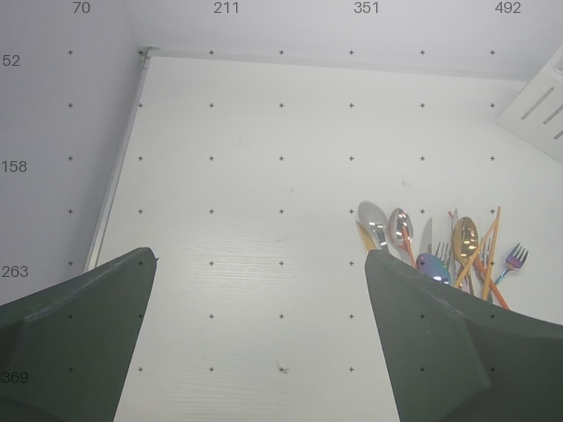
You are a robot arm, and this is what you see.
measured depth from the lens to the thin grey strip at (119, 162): 62.0 cm.
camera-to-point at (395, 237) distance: 56.4 cm.
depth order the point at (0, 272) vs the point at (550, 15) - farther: The point at (550, 15).
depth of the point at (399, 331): 11.1 cm.
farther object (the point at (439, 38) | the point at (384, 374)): The point at (439, 38).
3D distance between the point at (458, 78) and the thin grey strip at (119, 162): 66.3 cm.
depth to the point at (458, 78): 72.5 cm.
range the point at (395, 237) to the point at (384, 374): 19.8 cm.
